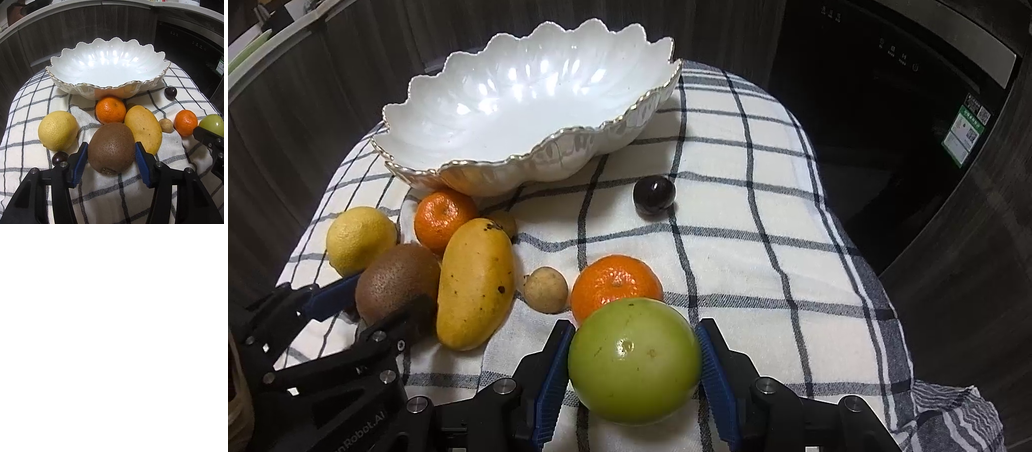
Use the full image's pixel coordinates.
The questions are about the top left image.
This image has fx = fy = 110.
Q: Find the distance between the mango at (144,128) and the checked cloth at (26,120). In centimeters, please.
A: Around 24 cm
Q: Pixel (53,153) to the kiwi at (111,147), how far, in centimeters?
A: Around 10 cm
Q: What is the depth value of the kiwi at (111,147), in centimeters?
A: Around 10 cm
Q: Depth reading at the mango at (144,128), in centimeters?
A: Around 13 cm
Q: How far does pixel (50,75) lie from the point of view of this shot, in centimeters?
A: Around 18 cm
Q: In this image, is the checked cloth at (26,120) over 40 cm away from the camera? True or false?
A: False
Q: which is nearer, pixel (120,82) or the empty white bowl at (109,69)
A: Pixel (120,82)
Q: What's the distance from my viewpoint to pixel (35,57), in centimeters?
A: Around 56 cm
